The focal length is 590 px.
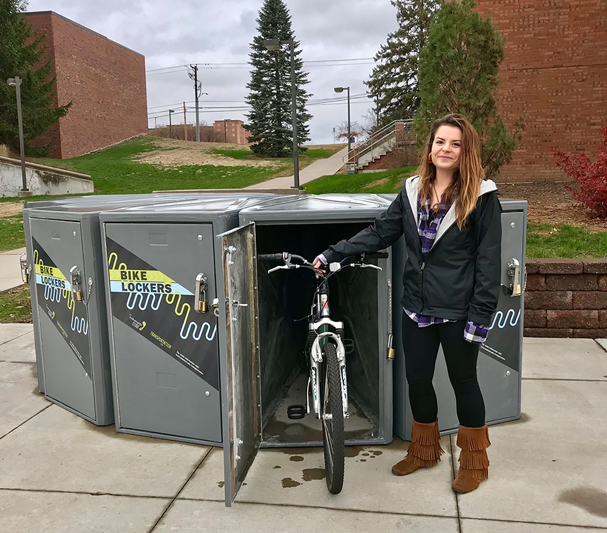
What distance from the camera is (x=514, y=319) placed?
3947 mm

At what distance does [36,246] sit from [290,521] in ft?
9.09

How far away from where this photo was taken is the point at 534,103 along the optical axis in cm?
1684

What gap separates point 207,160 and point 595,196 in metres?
31.2

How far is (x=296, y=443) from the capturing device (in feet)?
12.2

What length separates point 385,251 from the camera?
3.57 m

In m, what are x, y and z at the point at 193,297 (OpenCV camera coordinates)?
(-0.67, 0.19, 3.61)

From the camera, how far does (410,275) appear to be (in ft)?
10.1

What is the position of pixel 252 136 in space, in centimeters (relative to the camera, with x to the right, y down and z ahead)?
(-360, -925, 4212)

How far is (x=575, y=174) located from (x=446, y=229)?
8164 millimetres

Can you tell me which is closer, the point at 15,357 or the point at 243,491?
the point at 243,491

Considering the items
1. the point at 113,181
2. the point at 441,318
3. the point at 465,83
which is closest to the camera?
the point at 441,318

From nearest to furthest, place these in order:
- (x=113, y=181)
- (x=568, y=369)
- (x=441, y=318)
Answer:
(x=441, y=318) < (x=568, y=369) < (x=113, y=181)

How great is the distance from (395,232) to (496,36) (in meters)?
10.8

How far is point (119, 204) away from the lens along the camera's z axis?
4637 millimetres

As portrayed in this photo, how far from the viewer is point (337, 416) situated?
119 inches

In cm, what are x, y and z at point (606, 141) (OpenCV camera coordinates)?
(488, -201, 952)

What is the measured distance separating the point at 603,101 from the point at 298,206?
1601 centimetres

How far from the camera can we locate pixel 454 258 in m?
2.94

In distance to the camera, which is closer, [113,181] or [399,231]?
[399,231]

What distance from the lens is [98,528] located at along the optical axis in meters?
2.89

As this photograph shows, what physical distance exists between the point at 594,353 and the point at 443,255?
323cm

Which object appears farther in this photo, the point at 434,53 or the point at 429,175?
the point at 434,53
